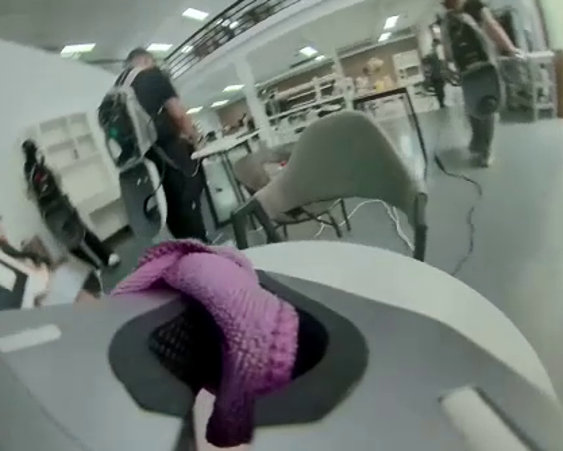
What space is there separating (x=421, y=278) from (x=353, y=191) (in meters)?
0.460

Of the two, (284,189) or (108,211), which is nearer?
(284,189)

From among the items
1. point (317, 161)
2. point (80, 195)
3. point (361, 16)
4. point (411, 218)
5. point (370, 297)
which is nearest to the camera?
point (370, 297)

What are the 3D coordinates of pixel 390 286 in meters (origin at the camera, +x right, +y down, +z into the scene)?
(0.128, 0.075, 0.238)

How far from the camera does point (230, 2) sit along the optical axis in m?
2.867

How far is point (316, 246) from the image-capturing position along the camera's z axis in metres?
0.336

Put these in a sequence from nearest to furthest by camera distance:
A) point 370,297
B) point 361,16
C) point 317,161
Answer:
point 370,297
point 317,161
point 361,16

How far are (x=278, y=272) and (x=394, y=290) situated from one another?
0.157 metres

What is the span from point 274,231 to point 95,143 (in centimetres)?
300.4

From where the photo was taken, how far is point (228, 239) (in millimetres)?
1807

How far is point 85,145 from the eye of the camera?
1828 millimetres

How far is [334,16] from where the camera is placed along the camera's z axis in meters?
2.625

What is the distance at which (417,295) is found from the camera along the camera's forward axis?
21.6cm

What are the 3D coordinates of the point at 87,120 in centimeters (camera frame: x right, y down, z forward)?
(-268.1, -130.9, 178.9)

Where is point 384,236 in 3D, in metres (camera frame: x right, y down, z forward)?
(0.647, 0.090, 1.285)

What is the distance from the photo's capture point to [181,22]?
3.023 meters

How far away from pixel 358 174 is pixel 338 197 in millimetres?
104

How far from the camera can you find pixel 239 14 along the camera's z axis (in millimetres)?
3046

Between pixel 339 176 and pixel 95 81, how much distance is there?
366.1 centimetres

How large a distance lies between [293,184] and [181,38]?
238.80 inches

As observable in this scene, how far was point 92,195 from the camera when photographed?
79.33 inches

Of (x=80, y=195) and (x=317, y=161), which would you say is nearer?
(x=317, y=161)

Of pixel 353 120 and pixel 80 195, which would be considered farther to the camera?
pixel 80 195
